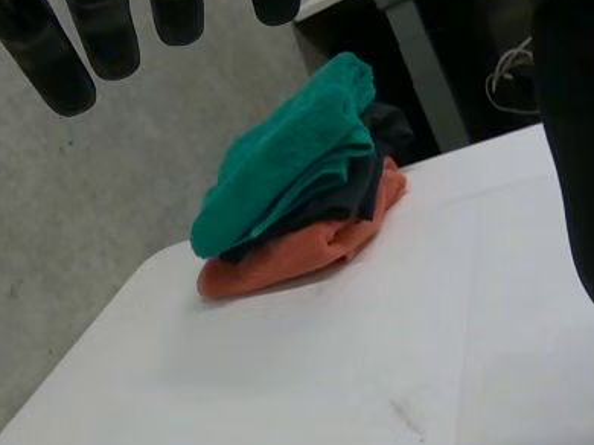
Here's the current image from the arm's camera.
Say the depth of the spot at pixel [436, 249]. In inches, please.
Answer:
21.0 inches
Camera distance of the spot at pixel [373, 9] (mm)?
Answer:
1694 millimetres
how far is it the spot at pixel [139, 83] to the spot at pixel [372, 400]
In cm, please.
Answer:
76.3 centimetres
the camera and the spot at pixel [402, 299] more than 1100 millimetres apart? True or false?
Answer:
false
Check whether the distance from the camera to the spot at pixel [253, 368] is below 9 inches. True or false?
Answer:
false
